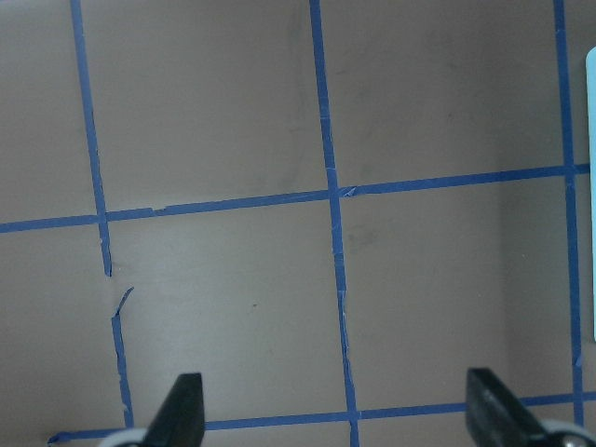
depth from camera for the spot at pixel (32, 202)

approx. 46.4 cm

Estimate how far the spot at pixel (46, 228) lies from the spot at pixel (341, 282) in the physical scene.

approx. 32.2 cm

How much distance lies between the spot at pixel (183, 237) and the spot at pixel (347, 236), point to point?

approx. 17.3 cm

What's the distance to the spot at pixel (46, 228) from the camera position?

approx. 46.6 cm

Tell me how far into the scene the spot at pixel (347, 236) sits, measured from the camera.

approx. 45.2 cm

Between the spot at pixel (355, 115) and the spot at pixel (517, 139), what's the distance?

approx. 16.4 cm

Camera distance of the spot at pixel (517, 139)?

approx. 43.4 cm

